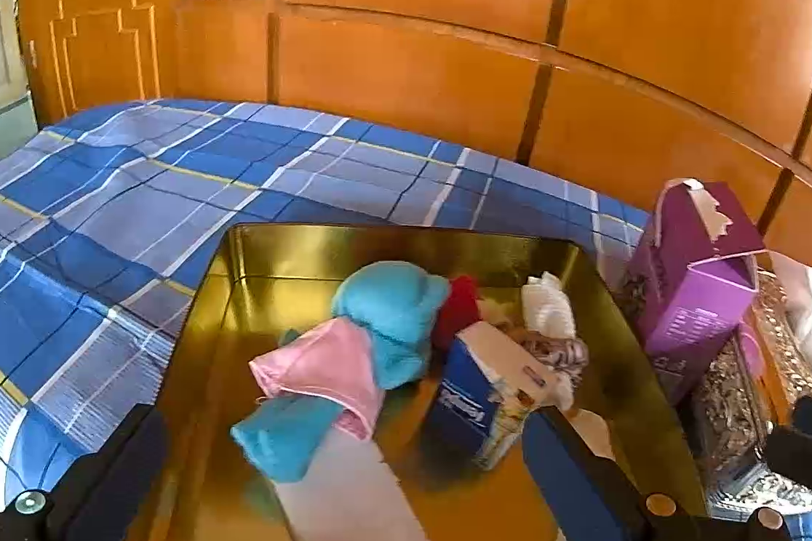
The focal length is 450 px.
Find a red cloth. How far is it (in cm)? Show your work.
Location: (458, 310)
Edge pixels: (444, 352), (473, 280)
Span in pixels = √((473 - 444)² + (352 - 280)²) = 78 px
Physical span ≈ 5.3 cm
Depth = focal length × physical span / span in pixels = 450 × 5.3 / 78 = 30.6 cm
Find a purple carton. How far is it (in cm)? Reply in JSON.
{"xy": [689, 281], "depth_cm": 20.5}
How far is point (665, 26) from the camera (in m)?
0.366
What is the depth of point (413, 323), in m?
0.240
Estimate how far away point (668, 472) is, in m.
0.188
